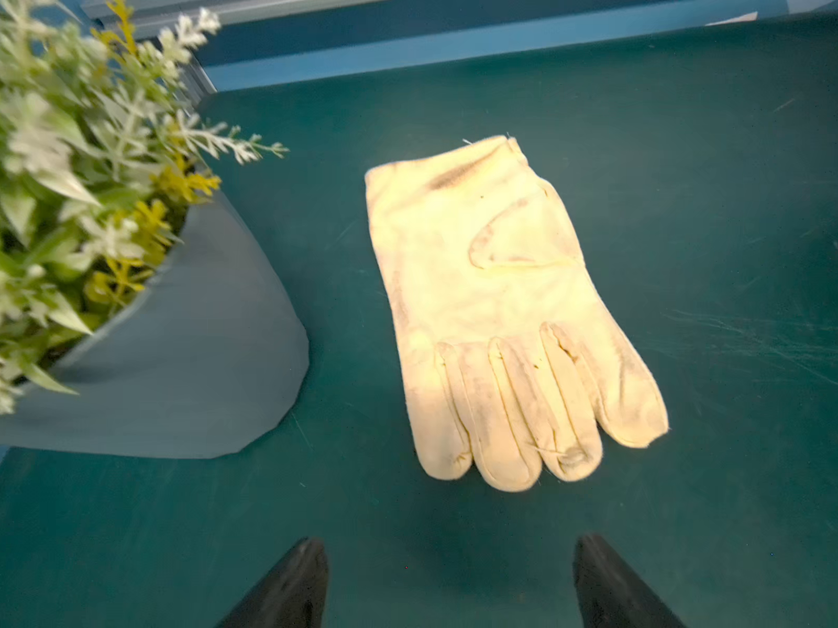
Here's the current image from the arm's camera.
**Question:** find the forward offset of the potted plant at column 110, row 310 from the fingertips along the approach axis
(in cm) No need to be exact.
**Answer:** Roughly 4 centimeters.

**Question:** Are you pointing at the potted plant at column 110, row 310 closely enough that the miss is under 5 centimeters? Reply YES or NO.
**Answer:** NO

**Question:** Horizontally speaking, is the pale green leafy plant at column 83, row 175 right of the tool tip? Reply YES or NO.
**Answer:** NO

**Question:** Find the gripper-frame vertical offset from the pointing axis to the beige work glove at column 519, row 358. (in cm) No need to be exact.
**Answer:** The gripper should go 2 centimeters down.

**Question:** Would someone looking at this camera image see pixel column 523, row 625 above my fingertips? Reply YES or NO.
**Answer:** NO.

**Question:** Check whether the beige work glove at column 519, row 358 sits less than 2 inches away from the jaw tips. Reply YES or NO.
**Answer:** NO

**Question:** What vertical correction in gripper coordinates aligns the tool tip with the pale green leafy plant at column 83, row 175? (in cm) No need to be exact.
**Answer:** Move the gripper 8 centimeters up.

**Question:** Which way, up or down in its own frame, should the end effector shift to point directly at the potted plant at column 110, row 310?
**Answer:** Move up.

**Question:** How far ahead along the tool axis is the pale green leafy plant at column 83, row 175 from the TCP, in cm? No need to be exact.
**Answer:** That'd be 5 centimeters.

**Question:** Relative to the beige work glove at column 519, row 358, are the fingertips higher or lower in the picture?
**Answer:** The fingertips are lower in the picture.

